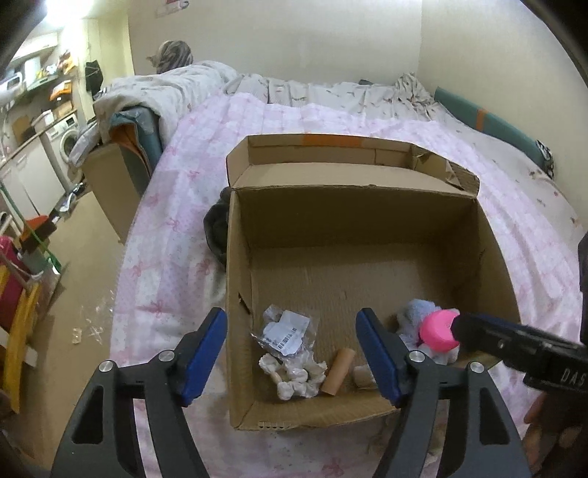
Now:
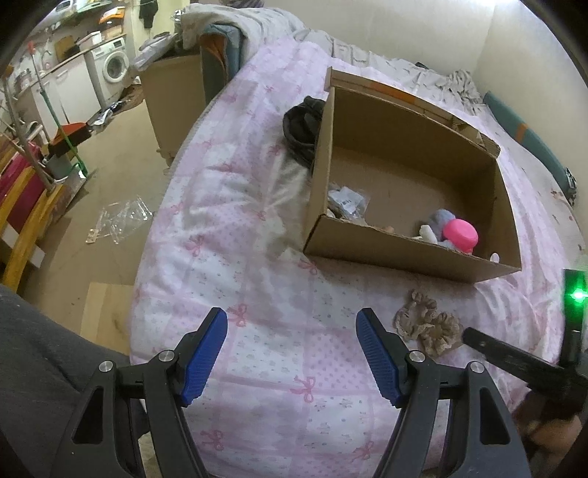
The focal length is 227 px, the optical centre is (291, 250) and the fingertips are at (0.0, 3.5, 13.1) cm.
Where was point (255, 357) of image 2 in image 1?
out of view
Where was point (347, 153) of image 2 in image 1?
[284, 254]
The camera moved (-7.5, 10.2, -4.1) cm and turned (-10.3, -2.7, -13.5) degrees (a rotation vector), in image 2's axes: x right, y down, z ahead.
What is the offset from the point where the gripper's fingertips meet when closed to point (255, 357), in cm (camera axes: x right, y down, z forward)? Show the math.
In image 1: out of view, so can't triangulate
Estimated depth: about 18.2 cm
Right of the camera: about -3.2 cm
Down from the camera: about 9.4 cm
From the fingertips = (right, down, depth) - fingertips = (-3.2, 9.4, 18.2) - (0.0, 3.5, 13.1) = (-3.2, 5.9, 5.1) cm
Between the fingers? no
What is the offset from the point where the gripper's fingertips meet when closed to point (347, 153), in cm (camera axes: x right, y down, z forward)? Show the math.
In image 1: (284, 254)
Lens distortion: too large to triangulate
Estimated depth: about 31.0 cm
Right of the camera: about 8.4 cm
Down from the camera: about -14.5 cm
From the fingertips = (right, down, depth) - fingertips = (8.4, -14.5, 31.0) - (0.0, 3.5, 13.1) = (8.4, -18.0, 17.9) cm
Between the fingers? no
